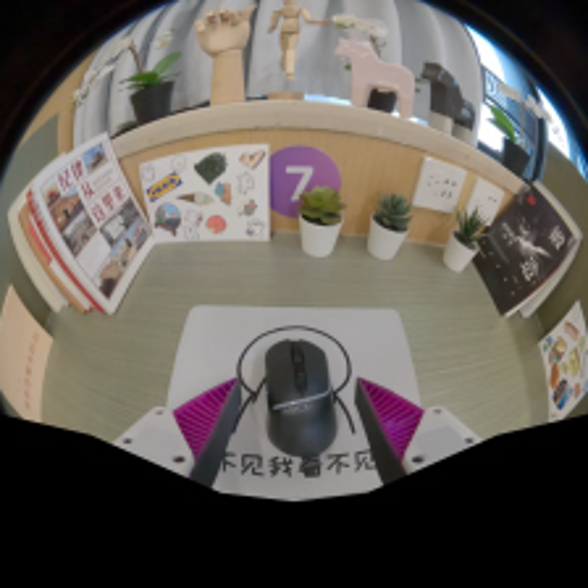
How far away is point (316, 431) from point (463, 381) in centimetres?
19.6

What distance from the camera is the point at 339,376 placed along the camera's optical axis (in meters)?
0.217

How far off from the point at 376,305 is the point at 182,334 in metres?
0.238

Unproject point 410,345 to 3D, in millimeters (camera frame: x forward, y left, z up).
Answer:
(241, -137, -61)

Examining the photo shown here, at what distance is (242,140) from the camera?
0.818 ft

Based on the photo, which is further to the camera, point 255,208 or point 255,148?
point 255,208

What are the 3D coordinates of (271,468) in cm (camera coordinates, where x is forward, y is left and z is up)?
(15.8, 2.0, -15.5)

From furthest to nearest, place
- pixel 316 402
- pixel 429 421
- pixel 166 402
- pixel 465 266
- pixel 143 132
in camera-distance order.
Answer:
pixel 465 266 > pixel 143 132 > pixel 166 402 > pixel 316 402 > pixel 429 421

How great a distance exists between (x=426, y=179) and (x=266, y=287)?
0.287 meters

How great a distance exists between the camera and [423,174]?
0.266m

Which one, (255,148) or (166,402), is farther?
(255,148)

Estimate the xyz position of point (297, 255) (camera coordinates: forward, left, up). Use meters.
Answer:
(0.331, -0.005, 0.054)

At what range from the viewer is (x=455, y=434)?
6.6 centimetres

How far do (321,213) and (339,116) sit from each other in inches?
5.41

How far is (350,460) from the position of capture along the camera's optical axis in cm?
16.2

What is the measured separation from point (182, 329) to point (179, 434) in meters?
0.189

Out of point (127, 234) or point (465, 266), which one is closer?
point (127, 234)

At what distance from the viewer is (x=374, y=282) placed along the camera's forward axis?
0.302 m

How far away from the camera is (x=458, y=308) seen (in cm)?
27.7

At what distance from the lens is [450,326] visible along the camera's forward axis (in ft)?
0.843

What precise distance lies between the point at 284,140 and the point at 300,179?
0.063m

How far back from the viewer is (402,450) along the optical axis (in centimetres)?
6.8

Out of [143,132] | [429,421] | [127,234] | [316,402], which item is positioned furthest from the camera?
[127,234]
